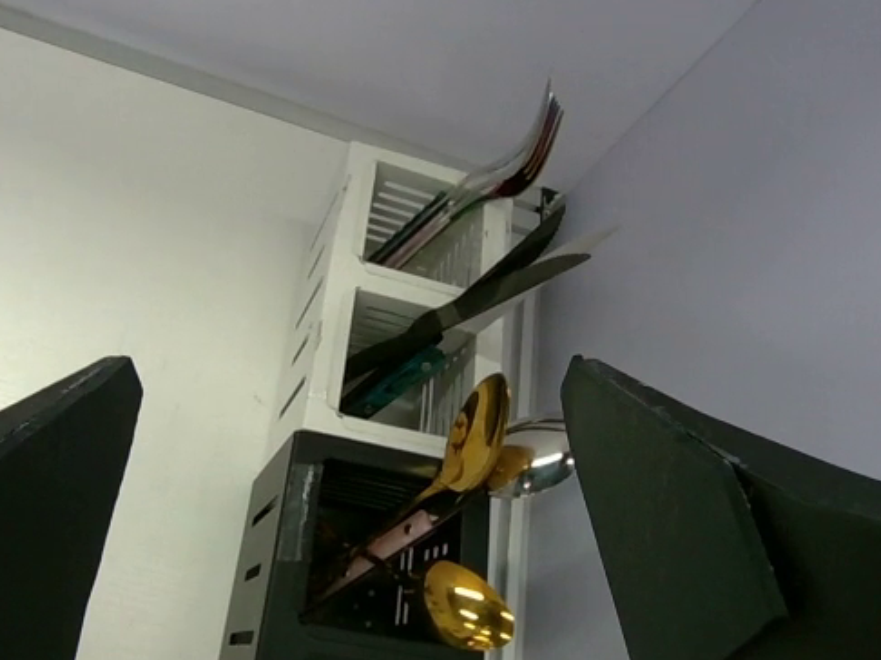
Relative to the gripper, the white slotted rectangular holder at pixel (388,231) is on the right.
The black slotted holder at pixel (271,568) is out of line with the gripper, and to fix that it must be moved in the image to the right.
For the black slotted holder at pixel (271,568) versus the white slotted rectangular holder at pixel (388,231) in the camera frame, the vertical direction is down.
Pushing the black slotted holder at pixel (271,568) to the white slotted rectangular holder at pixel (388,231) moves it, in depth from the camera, farther
